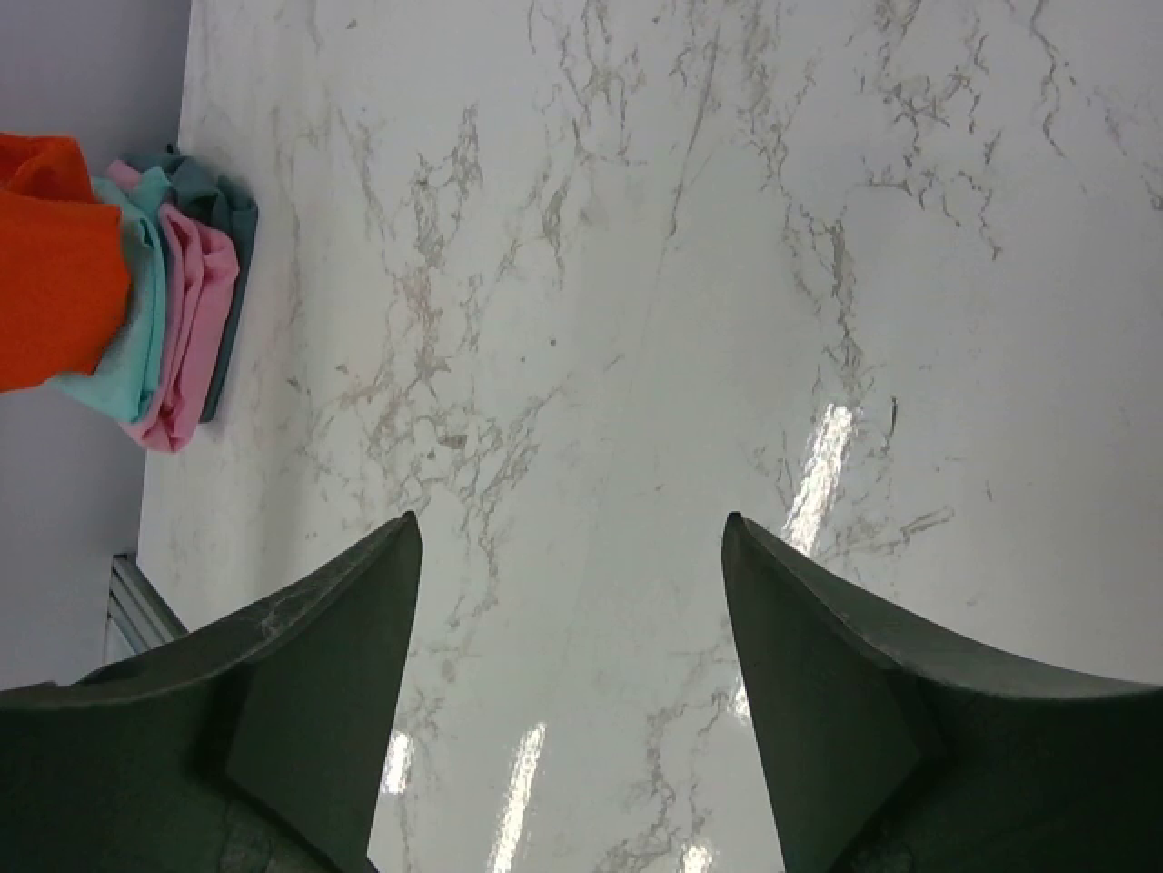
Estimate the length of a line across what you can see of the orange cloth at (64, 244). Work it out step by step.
Actual size ≈ 16.5 cm
Edges: (64, 139), (64, 371)
Size in the image = 371 - 139 = 232 px
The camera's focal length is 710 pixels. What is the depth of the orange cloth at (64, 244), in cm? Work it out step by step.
Depth = focal length × actual size / size in the image = 710 × 16.5 / 232 = 50.5 cm
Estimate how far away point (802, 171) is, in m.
0.270
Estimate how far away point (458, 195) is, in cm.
40.1
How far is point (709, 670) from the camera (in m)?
0.300
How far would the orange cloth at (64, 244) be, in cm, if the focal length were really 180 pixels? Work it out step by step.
Depth = focal length × actual size / size in the image = 180 × 16.5 / 232 = 12.8 cm
